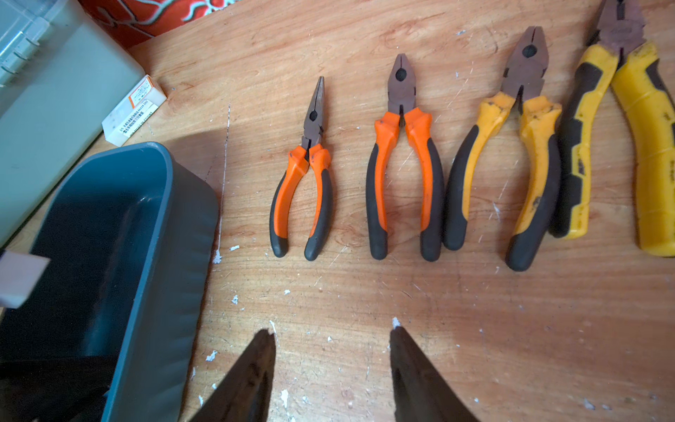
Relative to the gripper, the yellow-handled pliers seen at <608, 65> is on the right.
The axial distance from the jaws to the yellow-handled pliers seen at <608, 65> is 4 inches.
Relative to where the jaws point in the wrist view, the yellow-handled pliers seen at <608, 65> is 4 inches up.
